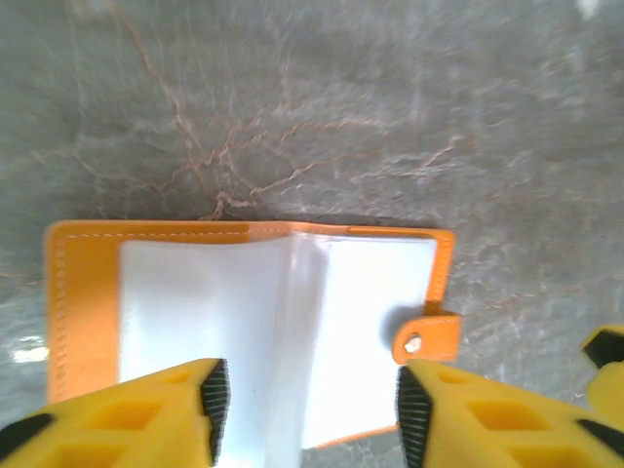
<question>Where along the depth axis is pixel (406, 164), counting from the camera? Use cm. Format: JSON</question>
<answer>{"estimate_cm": 16.4}</answer>
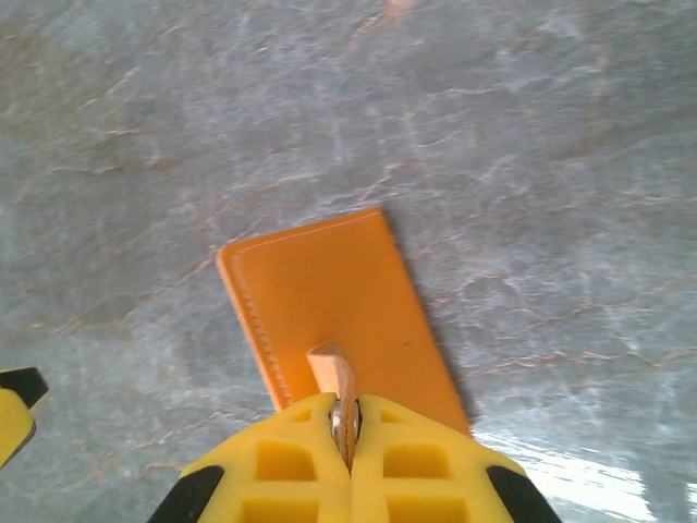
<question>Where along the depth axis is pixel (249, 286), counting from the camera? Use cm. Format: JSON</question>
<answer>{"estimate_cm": 13.3}</answer>
